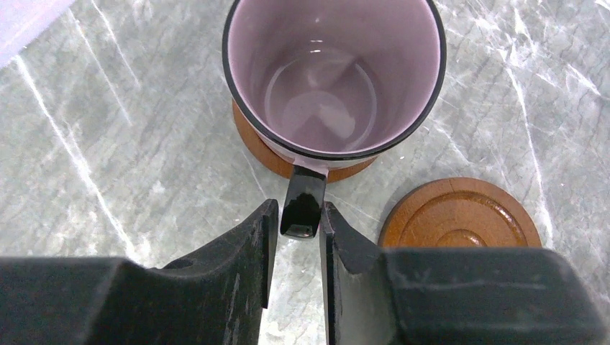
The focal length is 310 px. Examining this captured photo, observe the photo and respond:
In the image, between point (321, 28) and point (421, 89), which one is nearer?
point (421, 89)

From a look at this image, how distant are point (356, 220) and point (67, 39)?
233mm

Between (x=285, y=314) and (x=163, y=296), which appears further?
(x=285, y=314)

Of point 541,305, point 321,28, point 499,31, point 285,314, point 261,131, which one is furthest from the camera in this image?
point 499,31

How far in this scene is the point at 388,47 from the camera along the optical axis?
0.153m

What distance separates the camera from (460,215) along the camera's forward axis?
0.208 meters

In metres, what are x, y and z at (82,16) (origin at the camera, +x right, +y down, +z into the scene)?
(-0.158, -0.107, 0.213)

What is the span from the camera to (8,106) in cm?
20.6

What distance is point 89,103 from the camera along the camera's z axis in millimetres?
209

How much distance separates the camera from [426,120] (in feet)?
0.723

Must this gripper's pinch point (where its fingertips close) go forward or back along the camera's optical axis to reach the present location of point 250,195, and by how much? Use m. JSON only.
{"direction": "forward", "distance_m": 0.061}

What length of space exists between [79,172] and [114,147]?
28 millimetres

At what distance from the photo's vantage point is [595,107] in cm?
22.7

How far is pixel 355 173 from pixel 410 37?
0.326 ft

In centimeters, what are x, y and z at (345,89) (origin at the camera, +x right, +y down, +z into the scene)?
(2.2, -5.0, 19.2)

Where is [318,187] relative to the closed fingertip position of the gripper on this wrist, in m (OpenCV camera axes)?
(0.009, -0.012, -0.019)

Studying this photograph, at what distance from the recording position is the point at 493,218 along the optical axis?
0.208 m

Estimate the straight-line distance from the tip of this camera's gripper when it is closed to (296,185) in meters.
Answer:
0.023

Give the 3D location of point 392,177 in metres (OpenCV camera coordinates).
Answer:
(0.056, 0.004, 0.216)

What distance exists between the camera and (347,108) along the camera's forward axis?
0.195 metres

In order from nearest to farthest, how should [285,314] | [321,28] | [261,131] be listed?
[261,131], [321,28], [285,314]

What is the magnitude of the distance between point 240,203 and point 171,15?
0.140 metres

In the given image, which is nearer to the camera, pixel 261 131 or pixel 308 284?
pixel 261 131

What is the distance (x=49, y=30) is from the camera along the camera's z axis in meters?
0.212

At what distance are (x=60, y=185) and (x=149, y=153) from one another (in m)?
0.062

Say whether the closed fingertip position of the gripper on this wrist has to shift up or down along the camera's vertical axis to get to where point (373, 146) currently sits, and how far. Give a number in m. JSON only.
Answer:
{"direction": "up", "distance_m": 0.028}

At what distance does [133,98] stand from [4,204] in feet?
0.350
